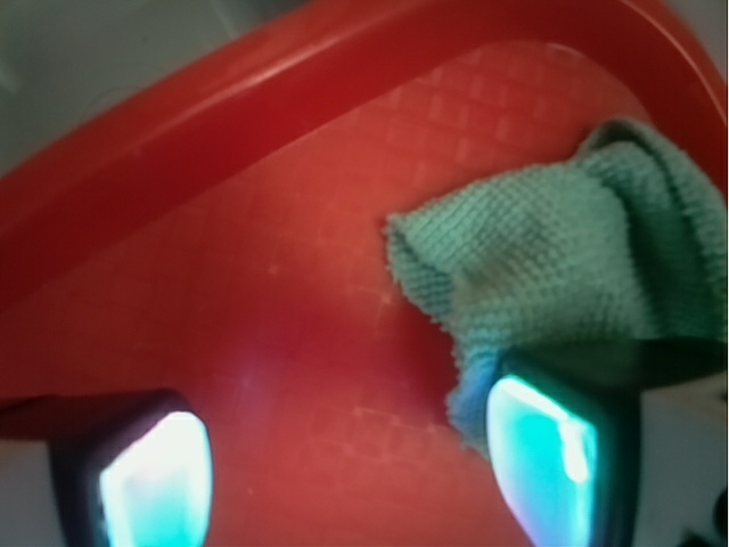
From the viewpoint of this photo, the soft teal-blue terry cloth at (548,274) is sixty-four millimetres away.
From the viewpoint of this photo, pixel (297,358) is seventy-eight millimetres away.
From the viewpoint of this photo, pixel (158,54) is one hundred thirty-nine millimetres away.
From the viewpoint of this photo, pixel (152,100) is sixty-seven millimetres away.
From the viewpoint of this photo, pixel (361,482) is seventy-seven millimetres away.
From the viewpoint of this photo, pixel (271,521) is seventy-five millimetres away.
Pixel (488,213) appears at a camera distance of seventy millimetres.
